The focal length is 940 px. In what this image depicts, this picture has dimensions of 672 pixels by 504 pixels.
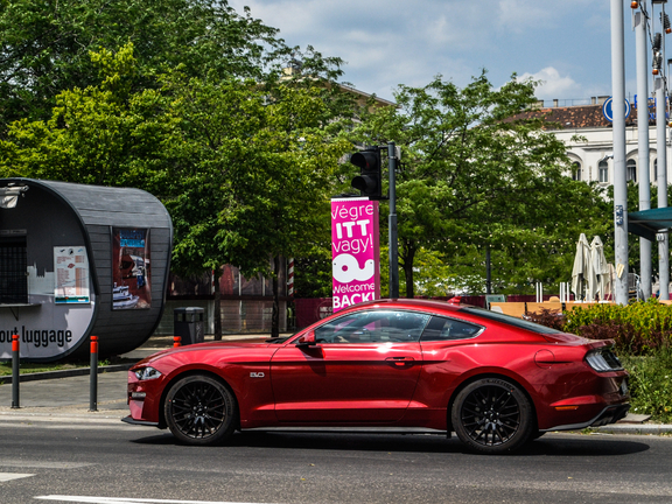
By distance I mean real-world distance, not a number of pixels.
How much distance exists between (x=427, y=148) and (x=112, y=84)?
38.0 ft

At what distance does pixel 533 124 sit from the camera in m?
32.4

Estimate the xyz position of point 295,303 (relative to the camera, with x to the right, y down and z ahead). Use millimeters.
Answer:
(-1860, 2398, 43197)

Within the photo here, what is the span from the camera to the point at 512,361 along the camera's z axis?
27.9ft

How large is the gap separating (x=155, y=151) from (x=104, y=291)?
8.03m

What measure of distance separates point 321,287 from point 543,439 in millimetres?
36563

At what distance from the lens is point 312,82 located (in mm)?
36178

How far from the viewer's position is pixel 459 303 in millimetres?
9526

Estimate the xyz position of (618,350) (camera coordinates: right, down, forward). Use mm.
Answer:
(3855, 1344, 12804)

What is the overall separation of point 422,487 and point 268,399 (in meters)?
2.36

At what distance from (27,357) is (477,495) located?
14083 millimetres

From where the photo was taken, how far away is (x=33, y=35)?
98.6ft

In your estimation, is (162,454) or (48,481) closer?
(48,481)

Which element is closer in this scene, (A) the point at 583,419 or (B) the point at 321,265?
(A) the point at 583,419

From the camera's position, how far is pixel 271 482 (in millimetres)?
7240

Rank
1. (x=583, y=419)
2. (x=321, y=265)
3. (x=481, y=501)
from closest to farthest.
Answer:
(x=481, y=501) → (x=583, y=419) → (x=321, y=265)

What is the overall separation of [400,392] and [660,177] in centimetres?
2490

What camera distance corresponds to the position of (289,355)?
8.99 meters

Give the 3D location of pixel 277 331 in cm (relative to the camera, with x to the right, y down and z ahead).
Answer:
(-198, 269, 3143)

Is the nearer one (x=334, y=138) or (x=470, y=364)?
(x=470, y=364)

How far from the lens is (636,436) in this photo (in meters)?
9.81

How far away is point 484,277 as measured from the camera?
4864cm

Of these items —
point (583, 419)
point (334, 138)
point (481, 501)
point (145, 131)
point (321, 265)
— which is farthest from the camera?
point (321, 265)
